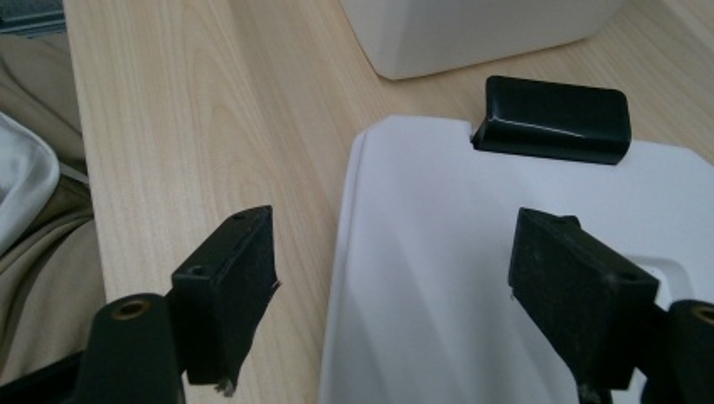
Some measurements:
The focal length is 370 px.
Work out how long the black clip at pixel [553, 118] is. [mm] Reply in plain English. 66 mm end to end.
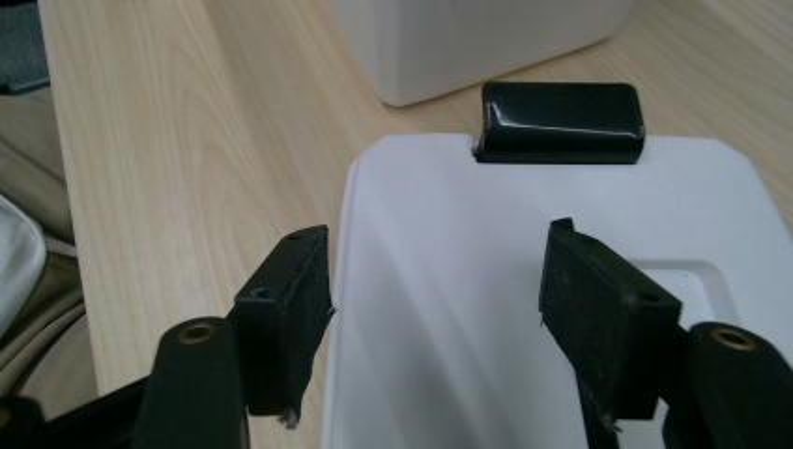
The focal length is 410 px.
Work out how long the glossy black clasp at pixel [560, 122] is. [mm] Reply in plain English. 65 mm end to end.
